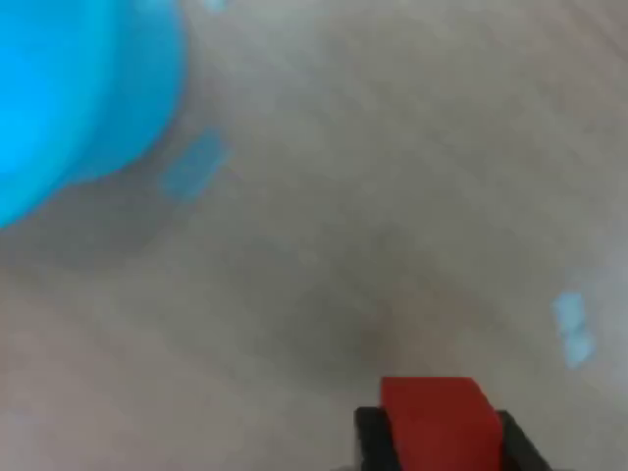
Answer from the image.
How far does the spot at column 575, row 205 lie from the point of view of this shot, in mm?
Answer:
Roughly 179 mm
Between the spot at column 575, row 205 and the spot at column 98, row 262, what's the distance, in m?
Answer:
Roughly 0.147 m
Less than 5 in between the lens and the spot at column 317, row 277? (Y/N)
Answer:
N
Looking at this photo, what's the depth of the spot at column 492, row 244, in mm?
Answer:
Roughly 183 mm
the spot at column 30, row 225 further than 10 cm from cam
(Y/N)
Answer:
Y
